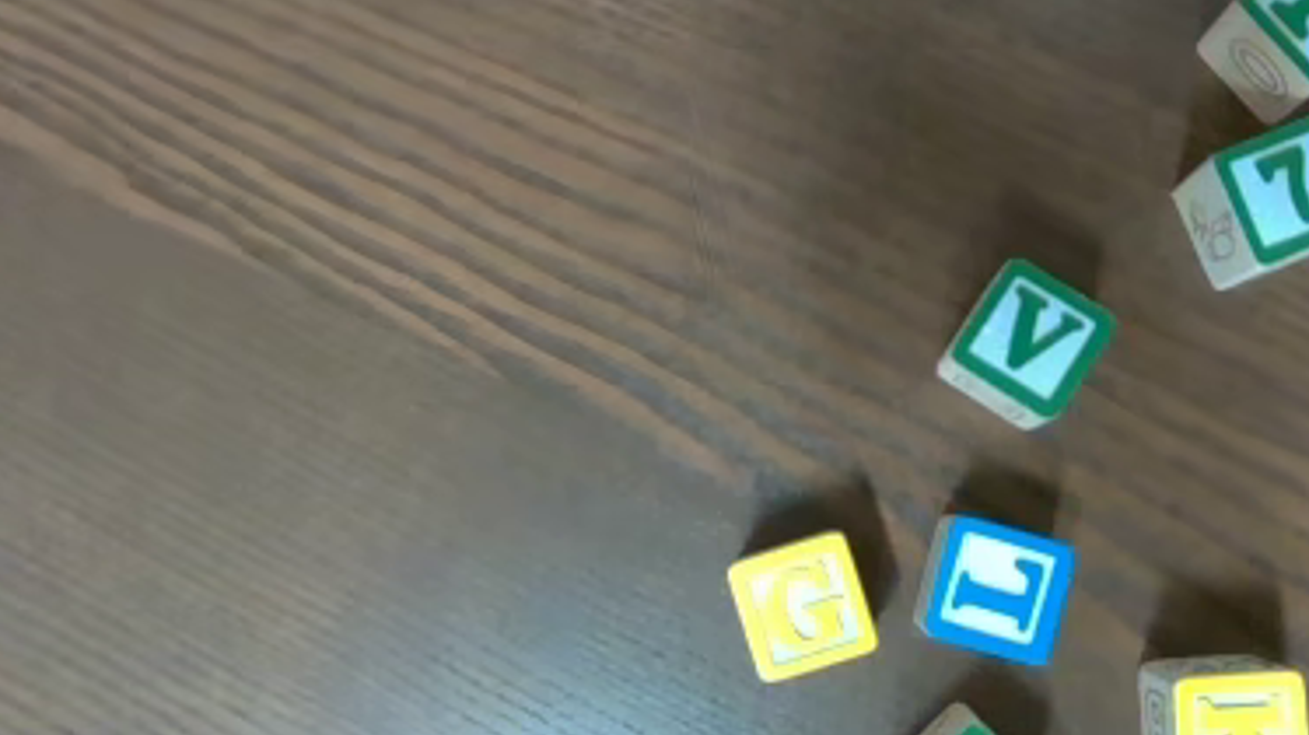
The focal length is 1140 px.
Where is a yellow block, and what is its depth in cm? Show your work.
Location: (796, 582)
Edge pixels: (742, 625), (862, 588)
Span in pixels = sqrt((862 - 742)**2 + (625 - 588)**2) = 126 px
True span ~ 3.0 cm
Depth = focal length * true span / span in pixels = 1140 * 3.0 / 126 = 27.1 cm
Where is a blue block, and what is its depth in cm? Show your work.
Location: (995, 582)
Edge pixels: (929, 572), (1061, 607)
Span in pixels = sqrt((1061 - 929)**2 + (607 - 572)**2) = 137 px
True span ~ 3.2 cm
Depth = focal length * true span / span in pixels = 1140 * 3.2 / 137 = 26.6 cm
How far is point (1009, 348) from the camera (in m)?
0.274
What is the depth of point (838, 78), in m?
0.312
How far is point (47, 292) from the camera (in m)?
0.330
